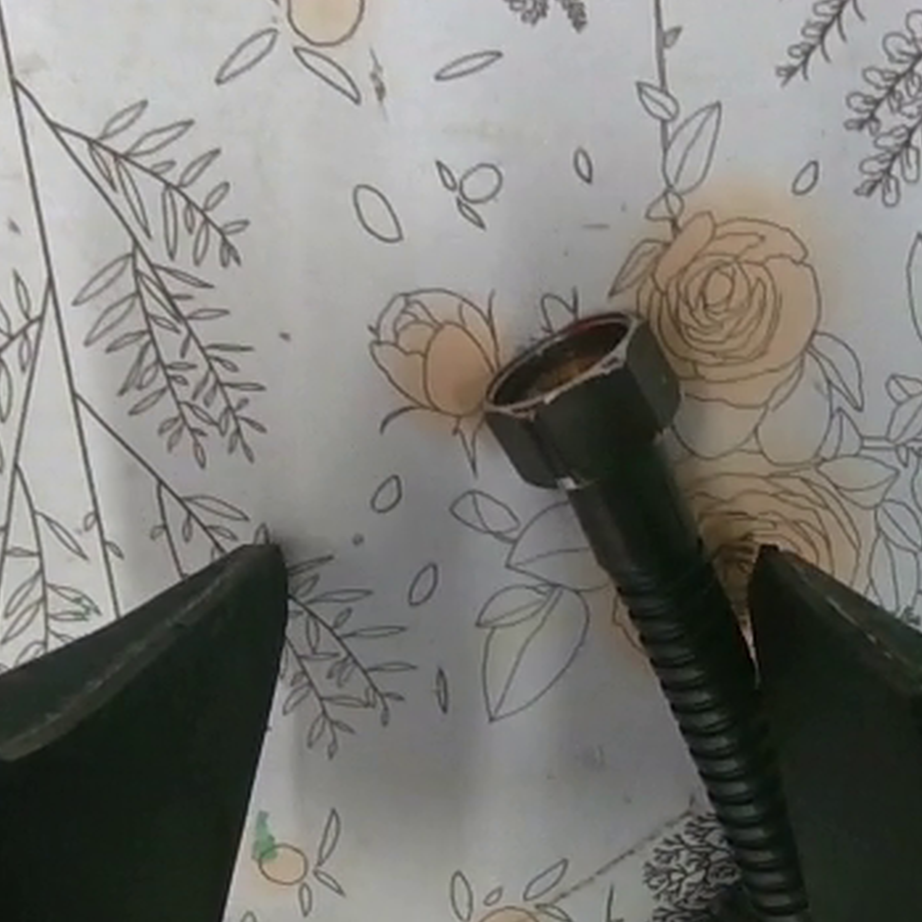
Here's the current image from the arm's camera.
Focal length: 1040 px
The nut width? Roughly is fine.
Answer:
about 24 millimeters
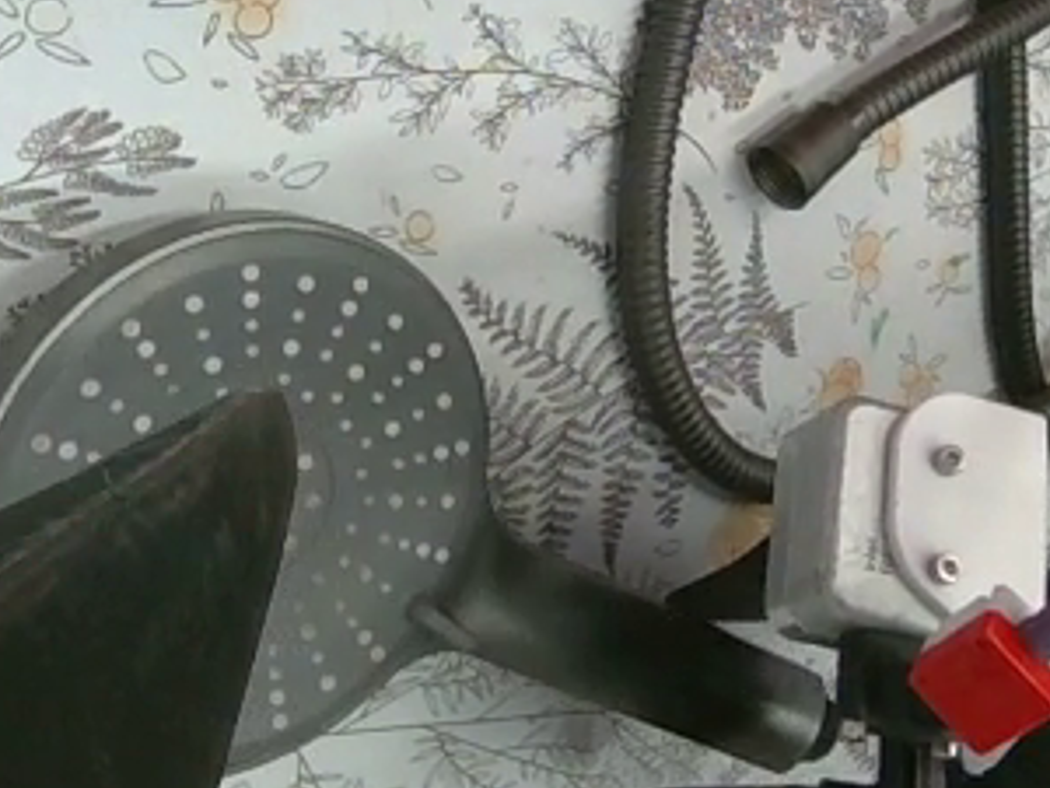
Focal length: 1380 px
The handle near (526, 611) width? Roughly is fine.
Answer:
about 28 millimeters
